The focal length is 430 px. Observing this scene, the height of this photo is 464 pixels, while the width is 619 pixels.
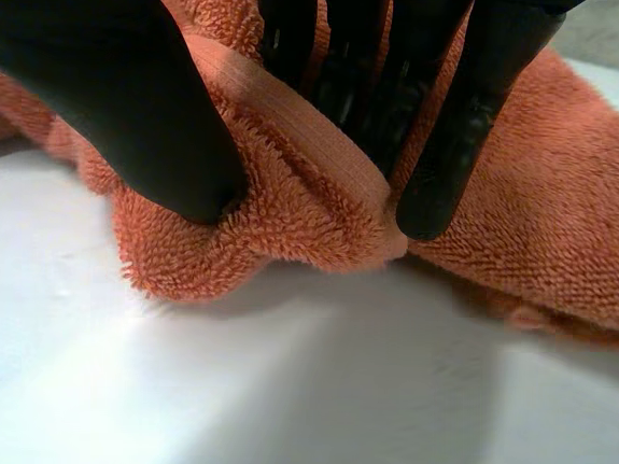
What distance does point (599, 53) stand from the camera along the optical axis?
20.56 inches

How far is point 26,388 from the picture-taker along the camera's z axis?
123mm

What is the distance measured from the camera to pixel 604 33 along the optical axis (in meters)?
0.51

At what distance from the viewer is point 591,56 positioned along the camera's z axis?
0.53 meters

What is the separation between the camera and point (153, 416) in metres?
0.12
